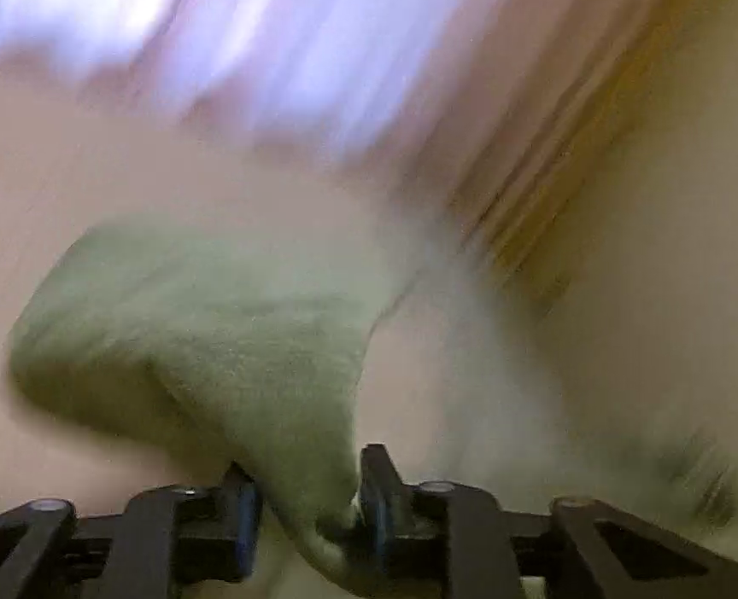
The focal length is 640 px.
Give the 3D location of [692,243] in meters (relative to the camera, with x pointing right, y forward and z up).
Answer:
(0.824, 1.467, 0.144)

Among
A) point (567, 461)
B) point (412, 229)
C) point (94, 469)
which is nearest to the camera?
point (94, 469)

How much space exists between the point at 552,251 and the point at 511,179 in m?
0.258

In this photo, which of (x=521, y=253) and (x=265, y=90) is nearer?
(x=265, y=90)

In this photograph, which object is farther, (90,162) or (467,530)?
(90,162)

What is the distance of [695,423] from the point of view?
1.400 meters

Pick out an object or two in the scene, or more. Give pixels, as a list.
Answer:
- green garment (227, 343)

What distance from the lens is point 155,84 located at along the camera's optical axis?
4.725 ft

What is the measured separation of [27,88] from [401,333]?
0.806 meters

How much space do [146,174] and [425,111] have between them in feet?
2.904

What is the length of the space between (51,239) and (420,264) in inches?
24.92

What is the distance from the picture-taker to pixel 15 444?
533 millimetres

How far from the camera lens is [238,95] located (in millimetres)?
1504

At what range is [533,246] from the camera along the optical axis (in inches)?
77.51

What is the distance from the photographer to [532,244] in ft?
6.416

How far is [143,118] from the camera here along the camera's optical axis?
1113 mm

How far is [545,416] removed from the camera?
981 millimetres

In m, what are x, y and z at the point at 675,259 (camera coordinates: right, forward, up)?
(0.794, 1.510, 0.105)
